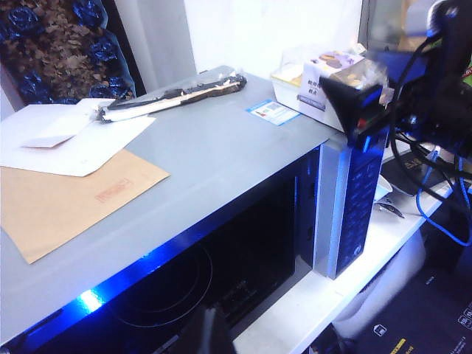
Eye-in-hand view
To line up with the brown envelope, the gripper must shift left.
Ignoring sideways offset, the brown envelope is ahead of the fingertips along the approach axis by 19.8 centimeters.
